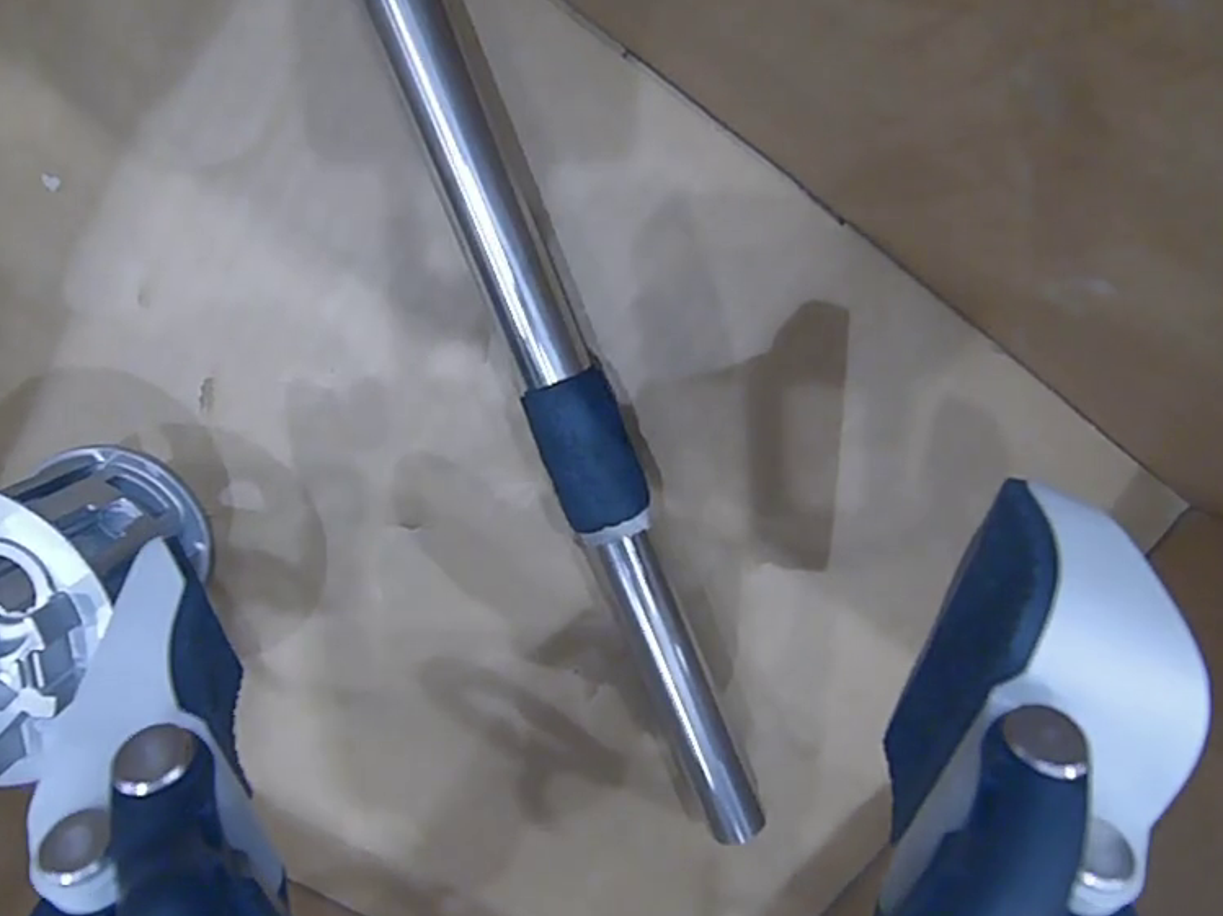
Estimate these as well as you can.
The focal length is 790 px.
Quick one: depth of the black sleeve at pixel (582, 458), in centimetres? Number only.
16.5
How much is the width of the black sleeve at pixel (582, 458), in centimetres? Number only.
1.9
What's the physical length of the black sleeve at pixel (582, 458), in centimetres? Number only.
3.5
